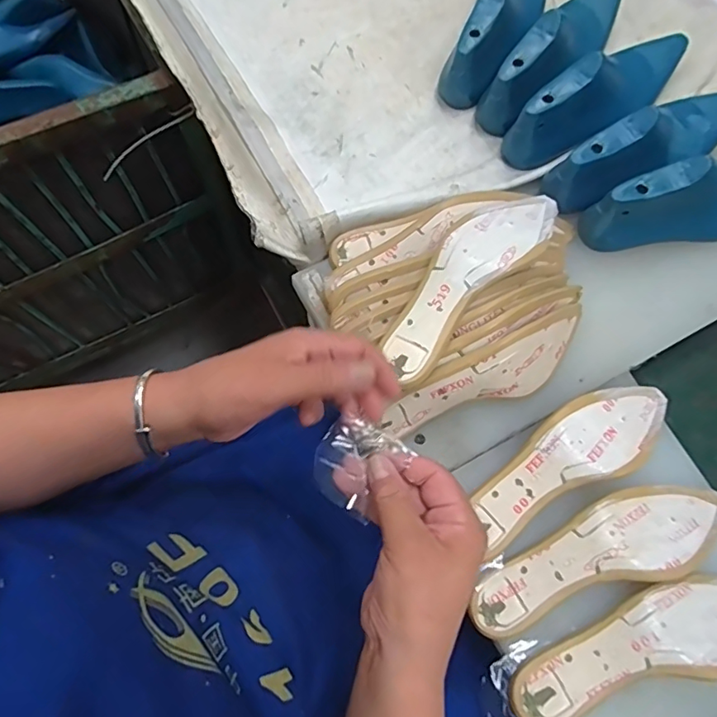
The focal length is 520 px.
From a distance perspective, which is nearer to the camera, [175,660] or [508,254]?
[175,660]

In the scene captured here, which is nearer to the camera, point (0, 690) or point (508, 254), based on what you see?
point (0, 690)

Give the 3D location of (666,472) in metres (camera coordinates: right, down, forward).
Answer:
(0.282, 0.104, 0.477)

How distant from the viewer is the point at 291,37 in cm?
62.4

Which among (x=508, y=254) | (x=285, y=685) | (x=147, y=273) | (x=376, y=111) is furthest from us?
(x=147, y=273)

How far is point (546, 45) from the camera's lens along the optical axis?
536mm

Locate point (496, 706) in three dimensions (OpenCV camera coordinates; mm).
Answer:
(110, 278, 415)

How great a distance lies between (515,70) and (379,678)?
559mm

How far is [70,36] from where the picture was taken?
1.049 m

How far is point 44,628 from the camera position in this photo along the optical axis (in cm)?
20.5

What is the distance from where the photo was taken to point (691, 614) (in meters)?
0.422

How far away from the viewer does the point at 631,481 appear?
0.461m

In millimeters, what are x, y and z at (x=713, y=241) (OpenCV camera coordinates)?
(381, -126, 558)

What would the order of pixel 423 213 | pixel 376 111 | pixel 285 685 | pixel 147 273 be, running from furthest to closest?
pixel 147 273 → pixel 376 111 → pixel 423 213 → pixel 285 685

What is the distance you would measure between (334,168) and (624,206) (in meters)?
0.295

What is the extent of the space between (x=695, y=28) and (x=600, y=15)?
13.8 centimetres

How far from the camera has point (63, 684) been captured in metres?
0.199

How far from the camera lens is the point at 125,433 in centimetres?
32.0

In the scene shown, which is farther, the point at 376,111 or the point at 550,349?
the point at 376,111

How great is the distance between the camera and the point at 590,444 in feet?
1.474

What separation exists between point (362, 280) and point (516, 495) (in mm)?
237

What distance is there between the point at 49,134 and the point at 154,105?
13.0 cm

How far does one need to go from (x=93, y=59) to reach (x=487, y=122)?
37.52 inches
